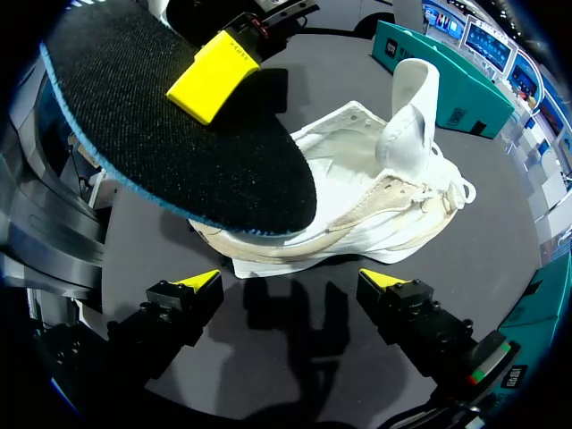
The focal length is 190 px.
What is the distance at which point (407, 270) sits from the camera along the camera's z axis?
170mm

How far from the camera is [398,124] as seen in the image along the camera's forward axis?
6.6cm

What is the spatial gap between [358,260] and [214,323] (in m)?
0.161

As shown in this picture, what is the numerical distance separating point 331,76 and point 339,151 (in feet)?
1.015

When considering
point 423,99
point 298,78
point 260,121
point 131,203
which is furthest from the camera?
point 298,78

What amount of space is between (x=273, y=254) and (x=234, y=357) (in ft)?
0.441

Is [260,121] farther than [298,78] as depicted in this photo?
No

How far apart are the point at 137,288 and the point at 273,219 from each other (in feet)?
0.750

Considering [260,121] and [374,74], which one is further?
[374,74]

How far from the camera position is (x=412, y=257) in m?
0.175

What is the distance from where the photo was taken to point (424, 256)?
174 millimetres

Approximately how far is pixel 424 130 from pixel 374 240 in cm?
8.5

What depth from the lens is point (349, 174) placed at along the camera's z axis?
15.9cm

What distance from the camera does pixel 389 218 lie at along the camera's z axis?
112 millimetres

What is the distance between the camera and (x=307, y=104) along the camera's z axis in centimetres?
28.9

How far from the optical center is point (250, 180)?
76 mm

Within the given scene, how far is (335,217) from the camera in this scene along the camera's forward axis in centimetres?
9.9

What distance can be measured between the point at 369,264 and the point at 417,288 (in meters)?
0.115

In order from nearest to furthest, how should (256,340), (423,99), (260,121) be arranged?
1. (423,99)
2. (260,121)
3. (256,340)

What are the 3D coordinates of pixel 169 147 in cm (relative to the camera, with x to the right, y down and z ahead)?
(-3.7, -1.8, 4.7)

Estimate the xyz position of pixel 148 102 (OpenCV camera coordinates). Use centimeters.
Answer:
(-4.4, -3.2, 4.0)

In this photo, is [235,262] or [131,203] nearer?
[235,262]

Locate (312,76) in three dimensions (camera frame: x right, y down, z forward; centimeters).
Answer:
(4.8, -27.9, 33.8)
